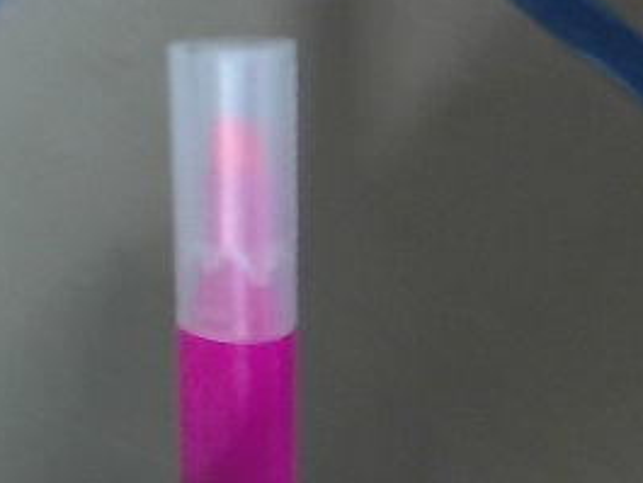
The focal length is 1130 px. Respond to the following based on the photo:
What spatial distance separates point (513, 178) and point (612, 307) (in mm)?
35

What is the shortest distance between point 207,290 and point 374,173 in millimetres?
89

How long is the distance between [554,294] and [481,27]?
0.057 m

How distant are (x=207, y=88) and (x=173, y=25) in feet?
0.255

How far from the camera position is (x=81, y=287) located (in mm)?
226

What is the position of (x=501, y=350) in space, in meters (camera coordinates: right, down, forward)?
(0.036, 0.022, 0.239)

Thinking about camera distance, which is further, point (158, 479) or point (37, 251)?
point (158, 479)

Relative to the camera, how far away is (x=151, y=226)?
223 millimetres

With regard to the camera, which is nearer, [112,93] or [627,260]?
[112,93]

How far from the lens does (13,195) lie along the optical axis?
21.8cm

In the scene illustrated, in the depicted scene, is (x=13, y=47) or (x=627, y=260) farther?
(x=627, y=260)

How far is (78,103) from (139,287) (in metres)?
0.040

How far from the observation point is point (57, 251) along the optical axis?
22.3 cm

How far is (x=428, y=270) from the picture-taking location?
0.759 ft

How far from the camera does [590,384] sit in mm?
243

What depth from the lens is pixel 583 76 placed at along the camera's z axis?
8.69 inches

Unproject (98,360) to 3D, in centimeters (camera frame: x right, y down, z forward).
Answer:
(-4.6, 2.5, 23.2)

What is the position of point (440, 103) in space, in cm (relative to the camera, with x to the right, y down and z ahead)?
(2.2, -2.7, 22.0)

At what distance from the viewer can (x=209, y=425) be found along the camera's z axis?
142 mm

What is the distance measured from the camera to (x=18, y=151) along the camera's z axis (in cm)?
21.5

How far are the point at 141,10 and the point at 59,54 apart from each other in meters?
0.018
